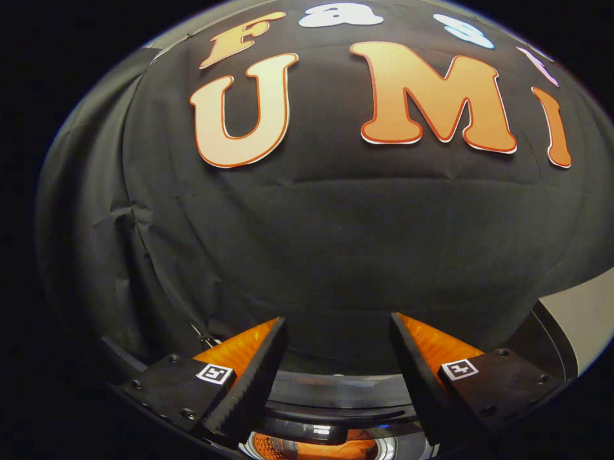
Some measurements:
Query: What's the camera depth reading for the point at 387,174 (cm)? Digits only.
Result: 39.5
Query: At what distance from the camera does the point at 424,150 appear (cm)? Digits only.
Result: 35.2
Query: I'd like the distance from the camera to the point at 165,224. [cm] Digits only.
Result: 60.0
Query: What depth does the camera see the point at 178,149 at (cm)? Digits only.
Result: 51.9
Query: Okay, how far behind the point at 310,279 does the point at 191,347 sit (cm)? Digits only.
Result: 17.6
